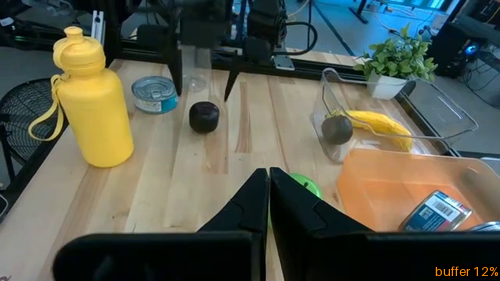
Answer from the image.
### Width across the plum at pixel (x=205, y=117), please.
51 mm

